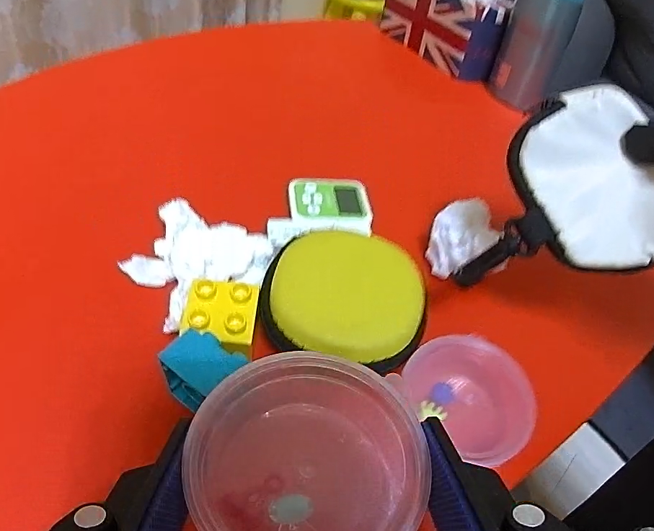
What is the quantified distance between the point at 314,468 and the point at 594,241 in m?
0.154

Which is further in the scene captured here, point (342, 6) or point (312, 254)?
point (342, 6)

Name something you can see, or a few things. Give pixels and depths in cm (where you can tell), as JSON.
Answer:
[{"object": "orange table", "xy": [15, 264], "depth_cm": 21.1}, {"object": "yellow building block", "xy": [222, 315], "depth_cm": 18.6}, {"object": "clear round plastic tub", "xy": [306, 470]}, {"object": "smaller tissue ball", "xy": [457, 235], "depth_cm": 23.8}, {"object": "larger tissue wad", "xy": [200, 253], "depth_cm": 21.1}]

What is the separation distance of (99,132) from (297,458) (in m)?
0.305

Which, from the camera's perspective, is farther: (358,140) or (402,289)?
(358,140)

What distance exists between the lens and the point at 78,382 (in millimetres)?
173

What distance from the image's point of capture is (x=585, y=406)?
0.655ft

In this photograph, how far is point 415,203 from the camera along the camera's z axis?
0.936ft

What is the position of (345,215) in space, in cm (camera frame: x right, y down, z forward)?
(1.1, -2.9, 25.7)

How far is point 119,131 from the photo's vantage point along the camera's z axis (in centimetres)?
30.6

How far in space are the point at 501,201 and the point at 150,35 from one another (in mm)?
1152

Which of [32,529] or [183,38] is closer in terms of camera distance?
[32,529]

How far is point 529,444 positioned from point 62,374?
222 millimetres

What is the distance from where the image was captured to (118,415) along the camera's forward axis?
6.54 inches

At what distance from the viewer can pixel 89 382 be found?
0.173m

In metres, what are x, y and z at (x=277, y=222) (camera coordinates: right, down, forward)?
(-0.027, -0.024, 0.243)

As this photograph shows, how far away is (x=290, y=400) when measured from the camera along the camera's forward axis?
4.29 inches

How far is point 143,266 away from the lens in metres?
0.216
